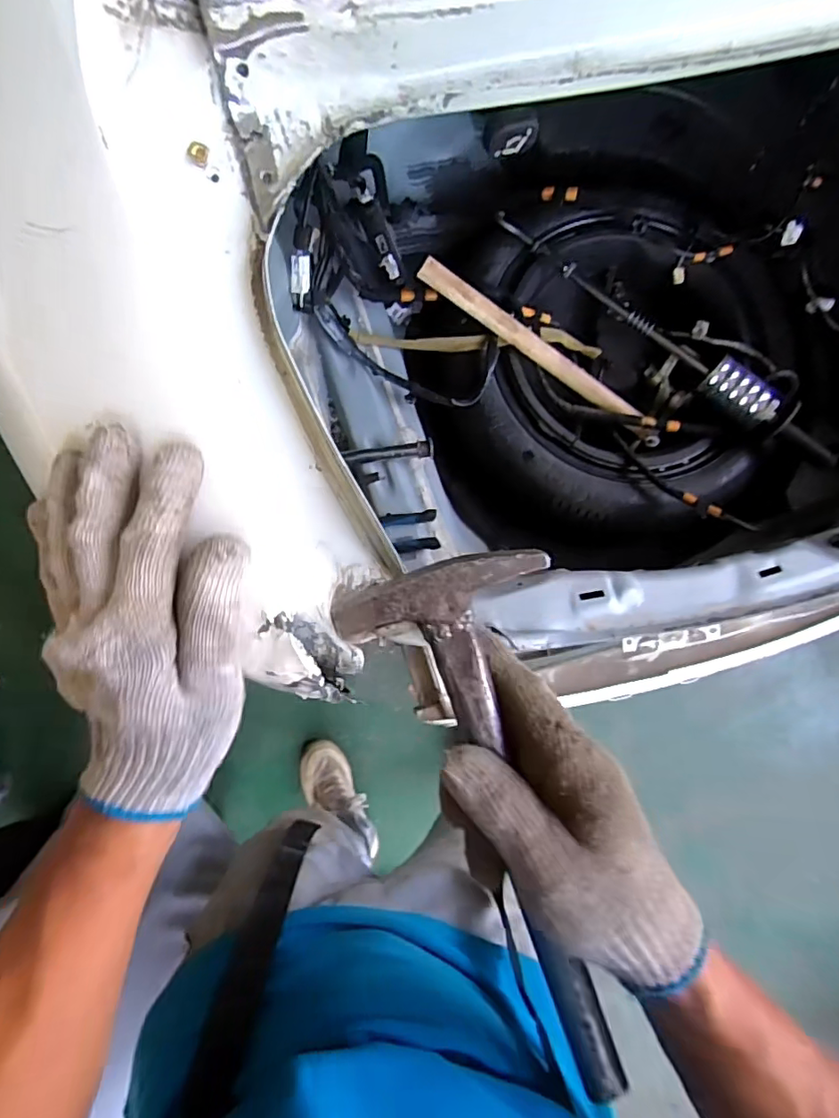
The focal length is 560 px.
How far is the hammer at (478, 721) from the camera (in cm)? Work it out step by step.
Edges: (512, 550), (594, 1103)
Real size across the view ≈ 27.0 cm
Apparent size = √((594 - 512)² + (1103 - 550)²) = 559 px
Distance = focal length · real size / apparent size = 560 · 27.0 / 559 = 27.0 cm
